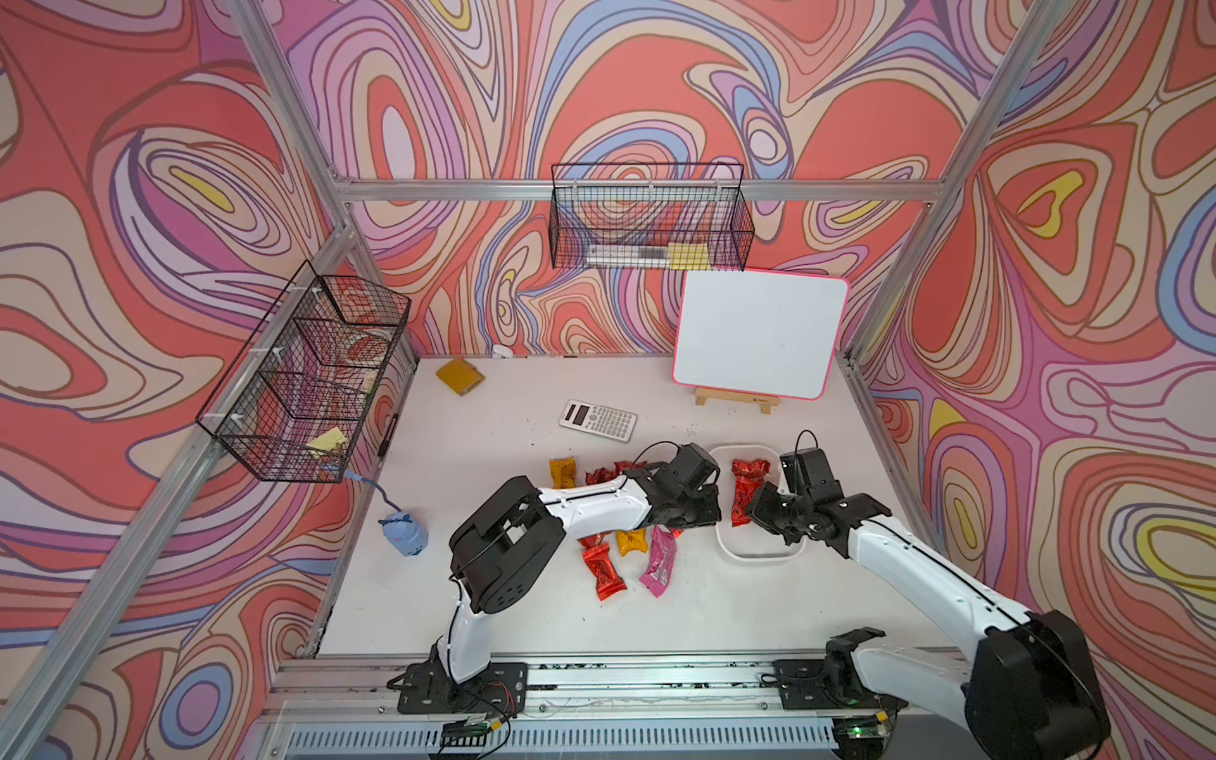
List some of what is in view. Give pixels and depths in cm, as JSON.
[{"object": "pink framed whiteboard", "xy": [766, 332], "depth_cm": 104.2}, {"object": "aluminium base rail", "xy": [679, 707], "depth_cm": 74.1}, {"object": "white calculator", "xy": [590, 419], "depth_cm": 108.2}, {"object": "yellow sponge pad", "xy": [458, 374], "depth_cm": 118.1}, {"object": "wooden easel stand", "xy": [767, 404], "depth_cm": 107.6}, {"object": "yellow sticky note", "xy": [334, 438], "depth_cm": 72.7}]
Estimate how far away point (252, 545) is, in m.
0.725
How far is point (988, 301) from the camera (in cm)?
82.0
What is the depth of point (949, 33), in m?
0.742
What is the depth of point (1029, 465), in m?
0.738
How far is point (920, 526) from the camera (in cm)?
95.1
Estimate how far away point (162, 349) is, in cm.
57.4
